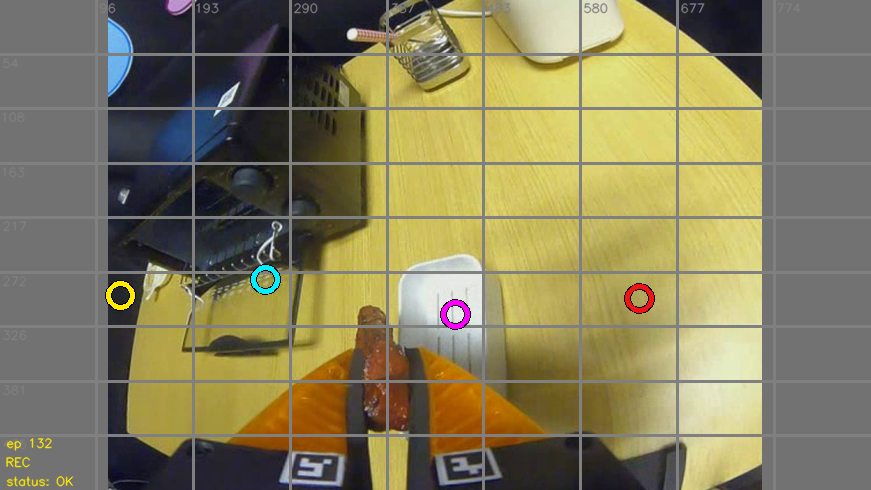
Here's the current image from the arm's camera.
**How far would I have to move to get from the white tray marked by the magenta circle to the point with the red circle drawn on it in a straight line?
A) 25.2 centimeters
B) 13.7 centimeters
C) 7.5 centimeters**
B

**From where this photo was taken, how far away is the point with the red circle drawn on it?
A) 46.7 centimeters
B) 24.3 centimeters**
B

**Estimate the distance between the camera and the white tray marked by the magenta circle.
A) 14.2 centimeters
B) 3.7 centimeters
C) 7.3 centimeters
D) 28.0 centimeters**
D

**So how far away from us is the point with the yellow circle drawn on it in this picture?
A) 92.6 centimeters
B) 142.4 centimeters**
A

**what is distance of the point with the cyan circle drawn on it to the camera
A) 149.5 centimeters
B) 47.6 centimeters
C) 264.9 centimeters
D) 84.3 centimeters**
B

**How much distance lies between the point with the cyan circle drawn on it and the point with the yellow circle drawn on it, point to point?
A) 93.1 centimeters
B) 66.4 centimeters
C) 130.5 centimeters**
A

